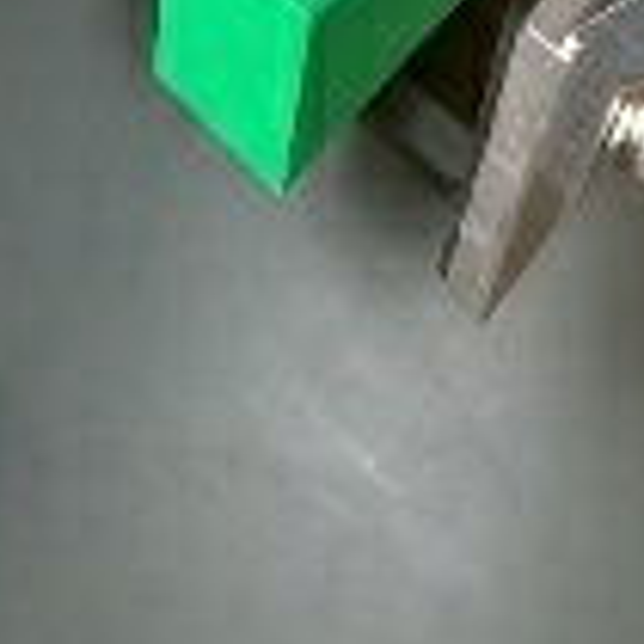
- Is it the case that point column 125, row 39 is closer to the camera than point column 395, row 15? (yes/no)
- no
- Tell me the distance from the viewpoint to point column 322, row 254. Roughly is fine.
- around 24 centimetres
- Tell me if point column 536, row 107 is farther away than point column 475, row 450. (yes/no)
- no
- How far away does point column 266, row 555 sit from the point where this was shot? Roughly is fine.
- around 23 centimetres
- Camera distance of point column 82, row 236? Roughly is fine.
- around 25 centimetres
